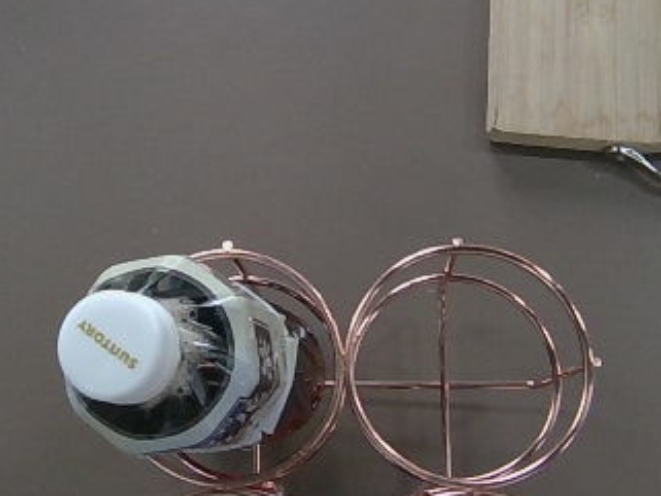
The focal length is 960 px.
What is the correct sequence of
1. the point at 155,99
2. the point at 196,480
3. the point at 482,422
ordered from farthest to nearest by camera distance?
1. the point at 155,99
2. the point at 482,422
3. the point at 196,480

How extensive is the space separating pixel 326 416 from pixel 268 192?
11.8 centimetres

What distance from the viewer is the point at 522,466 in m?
0.468

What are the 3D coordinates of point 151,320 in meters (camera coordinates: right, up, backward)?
(-0.054, -0.022, -0.284)

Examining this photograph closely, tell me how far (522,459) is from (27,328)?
0.248 metres

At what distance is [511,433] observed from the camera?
0.473 meters

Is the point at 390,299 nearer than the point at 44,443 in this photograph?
No

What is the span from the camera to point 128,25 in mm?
513

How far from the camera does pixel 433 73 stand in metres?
0.519

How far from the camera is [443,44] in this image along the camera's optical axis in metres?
0.524

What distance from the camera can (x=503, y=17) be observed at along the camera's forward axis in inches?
20.33

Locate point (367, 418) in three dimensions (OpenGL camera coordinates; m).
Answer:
(0.017, -0.082, -0.468)

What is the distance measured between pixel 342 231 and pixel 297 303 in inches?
1.75

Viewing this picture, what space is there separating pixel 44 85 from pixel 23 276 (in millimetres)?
106

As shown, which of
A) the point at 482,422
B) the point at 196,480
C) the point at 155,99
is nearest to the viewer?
the point at 196,480

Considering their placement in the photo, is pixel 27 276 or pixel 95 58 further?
pixel 95 58

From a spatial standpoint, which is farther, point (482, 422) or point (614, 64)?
point (614, 64)

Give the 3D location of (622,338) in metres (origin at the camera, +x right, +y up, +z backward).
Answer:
(0.143, -0.045, -0.489)

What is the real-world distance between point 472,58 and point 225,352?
0.273 m

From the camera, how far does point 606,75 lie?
50.9cm

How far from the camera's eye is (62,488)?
17.67 inches

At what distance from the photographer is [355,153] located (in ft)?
1.653

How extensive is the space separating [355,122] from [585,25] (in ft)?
0.432
